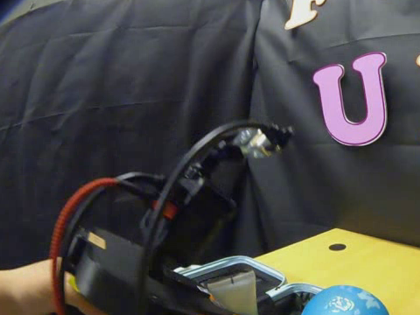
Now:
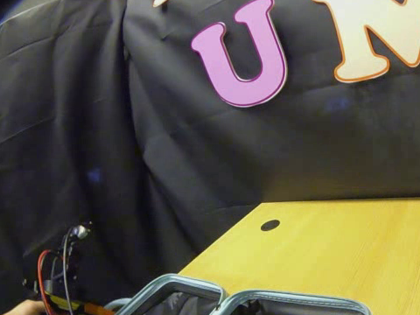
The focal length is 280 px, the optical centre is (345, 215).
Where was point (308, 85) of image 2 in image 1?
[400, 140]
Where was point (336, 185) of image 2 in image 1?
[401, 228]
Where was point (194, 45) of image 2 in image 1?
[315, 78]
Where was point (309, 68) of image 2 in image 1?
[403, 125]
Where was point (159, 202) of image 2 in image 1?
[250, 202]
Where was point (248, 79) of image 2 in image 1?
[353, 122]
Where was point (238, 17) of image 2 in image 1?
[355, 65]
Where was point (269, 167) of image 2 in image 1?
[350, 200]
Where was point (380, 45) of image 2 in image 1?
out of view
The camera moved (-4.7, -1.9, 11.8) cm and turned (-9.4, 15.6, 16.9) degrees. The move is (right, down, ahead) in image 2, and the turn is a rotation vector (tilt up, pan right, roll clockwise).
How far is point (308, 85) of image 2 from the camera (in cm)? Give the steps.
In image 1: (400, 140)
Lens distortion: too large to triangulate
Depth ≈ 56.7 cm
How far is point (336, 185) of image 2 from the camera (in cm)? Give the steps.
In image 1: (401, 228)
Lens distortion: too large to triangulate
Depth ≈ 69.6 cm
